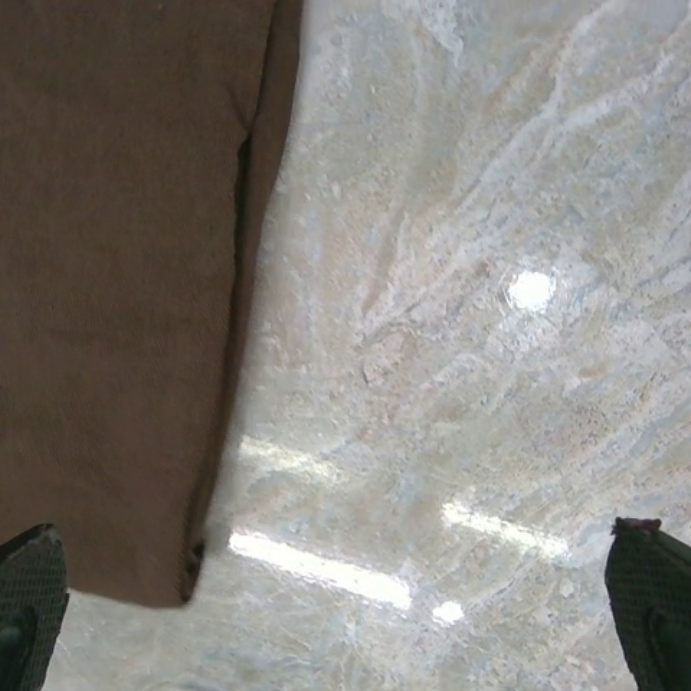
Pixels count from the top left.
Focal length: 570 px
**Question:** lateral offset of the brown ribbed fabric located at x=71, y=157 from the gripper fingers in centimetres? Answer in JSON. Use signs: + is right.
**Answer:** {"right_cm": -10.8}

**Question:** fingertips to the brown ribbed fabric located at x=71, y=157, forward component along the tool axis only in centimetres? Answer in JSON.
**Answer:** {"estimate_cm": 17.4}

